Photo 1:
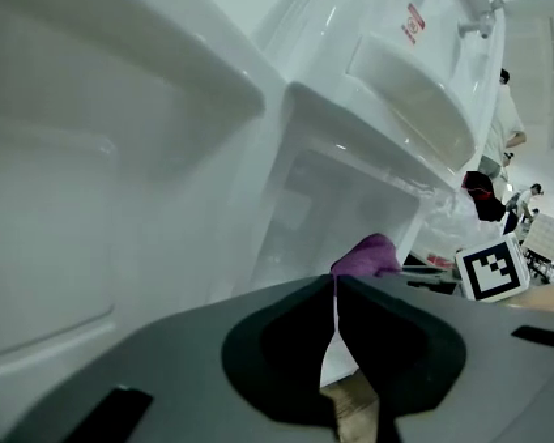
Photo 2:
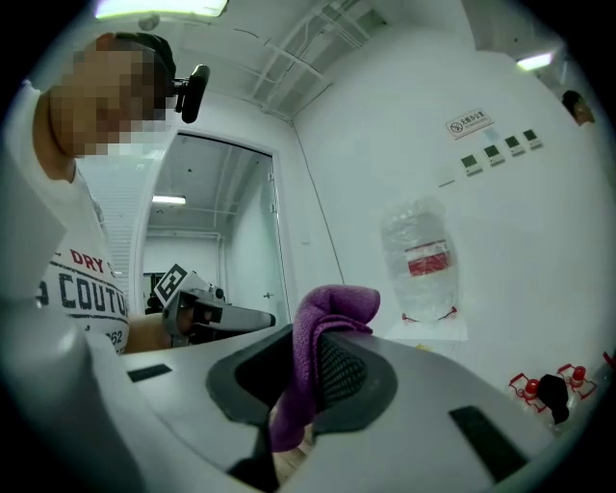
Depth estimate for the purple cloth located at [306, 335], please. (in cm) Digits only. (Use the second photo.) 8.5
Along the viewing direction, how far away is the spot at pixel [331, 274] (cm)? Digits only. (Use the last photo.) 99.4
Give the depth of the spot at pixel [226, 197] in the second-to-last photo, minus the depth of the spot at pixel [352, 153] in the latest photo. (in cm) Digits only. -76.3
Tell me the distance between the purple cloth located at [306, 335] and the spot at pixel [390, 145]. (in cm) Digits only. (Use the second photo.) 100.2
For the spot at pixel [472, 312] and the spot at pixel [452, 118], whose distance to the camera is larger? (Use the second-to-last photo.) spot at pixel [452, 118]
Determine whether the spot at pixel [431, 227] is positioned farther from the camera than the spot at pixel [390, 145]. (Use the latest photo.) no
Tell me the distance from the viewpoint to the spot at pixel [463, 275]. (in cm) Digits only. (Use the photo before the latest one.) 15.3
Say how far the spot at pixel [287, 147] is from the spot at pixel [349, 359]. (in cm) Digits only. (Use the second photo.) 169.5
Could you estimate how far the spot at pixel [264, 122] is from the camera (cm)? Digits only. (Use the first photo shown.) 10.1
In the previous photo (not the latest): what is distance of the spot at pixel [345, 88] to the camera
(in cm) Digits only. 9.8
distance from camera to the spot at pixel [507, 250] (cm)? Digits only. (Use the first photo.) 11.7
